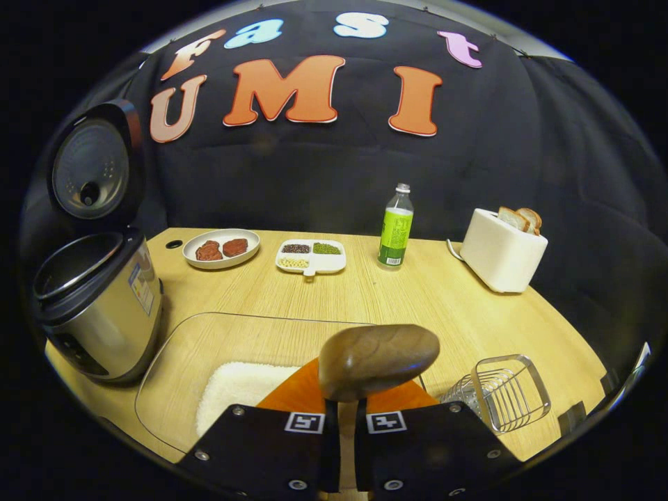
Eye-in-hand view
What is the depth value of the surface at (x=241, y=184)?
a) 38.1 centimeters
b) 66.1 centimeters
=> b
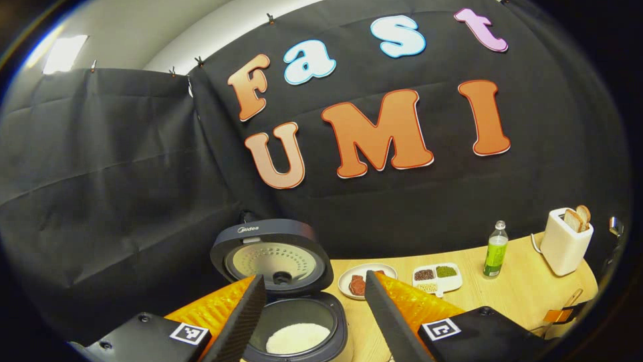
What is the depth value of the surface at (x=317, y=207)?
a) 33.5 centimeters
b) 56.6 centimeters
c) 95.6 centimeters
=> c
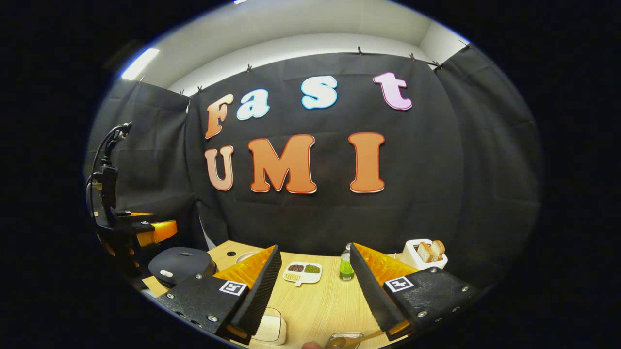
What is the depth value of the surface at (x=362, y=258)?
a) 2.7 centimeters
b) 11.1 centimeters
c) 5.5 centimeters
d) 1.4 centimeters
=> b
